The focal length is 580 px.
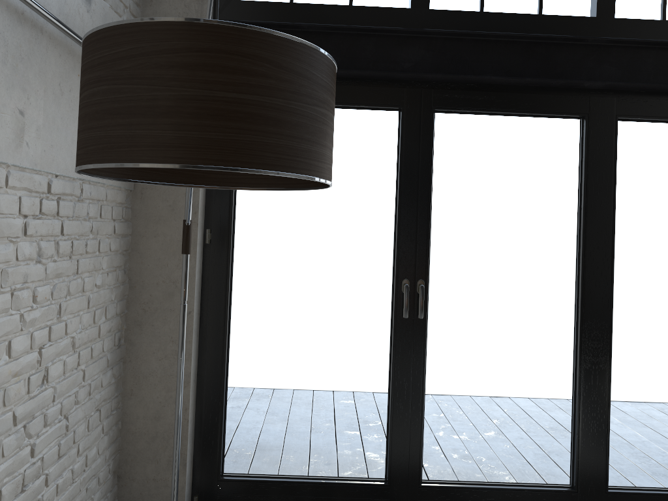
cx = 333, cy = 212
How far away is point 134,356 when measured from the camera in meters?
2.94

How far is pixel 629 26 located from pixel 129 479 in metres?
3.56

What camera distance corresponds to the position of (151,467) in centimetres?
292

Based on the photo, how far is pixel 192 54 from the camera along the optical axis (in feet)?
3.40

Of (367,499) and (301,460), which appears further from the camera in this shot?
(301,460)

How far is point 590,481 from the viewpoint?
122 inches

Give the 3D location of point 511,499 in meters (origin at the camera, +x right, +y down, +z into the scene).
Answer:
(0.95, 1.53, 3.08)

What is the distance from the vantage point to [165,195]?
2.96 meters

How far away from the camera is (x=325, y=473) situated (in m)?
3.70

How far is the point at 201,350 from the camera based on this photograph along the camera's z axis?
10.1ft

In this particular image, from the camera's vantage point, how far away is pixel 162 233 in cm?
296

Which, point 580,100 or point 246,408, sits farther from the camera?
point 246,408

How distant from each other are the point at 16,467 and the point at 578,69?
123 inches

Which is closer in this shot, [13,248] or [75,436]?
[13,248]

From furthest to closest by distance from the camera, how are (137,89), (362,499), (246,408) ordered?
(246,408), (362,499), (137,89)

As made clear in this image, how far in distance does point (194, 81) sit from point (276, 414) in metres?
4.27

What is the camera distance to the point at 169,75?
1035 millimetres

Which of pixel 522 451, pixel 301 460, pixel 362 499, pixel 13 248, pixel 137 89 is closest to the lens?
pixel 137 89

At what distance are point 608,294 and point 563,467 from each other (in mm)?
1549

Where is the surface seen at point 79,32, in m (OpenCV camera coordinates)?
(-0.99, -0.70, 2.25)

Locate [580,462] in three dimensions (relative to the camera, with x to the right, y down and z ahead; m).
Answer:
(1.32, 1.34, 3.10)

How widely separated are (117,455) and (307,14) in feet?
8.16

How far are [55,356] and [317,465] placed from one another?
2.23 metres
